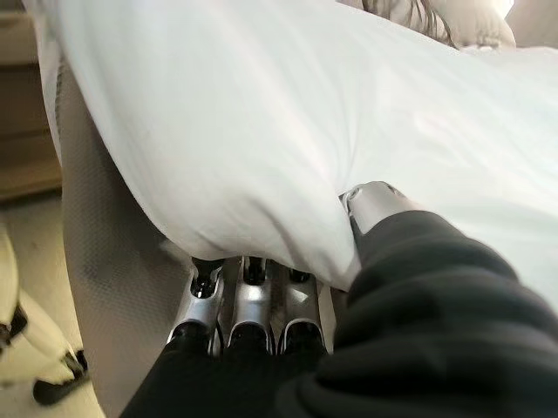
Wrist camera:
Q: Is point (425, 23) farther from the camera than point (80, 363)? Reply YES or NO.
A: YES
Q: What is the true 3D distance from point (425, 23) to point (80, 363) in inches? Round it.
A: approximately 54 inches
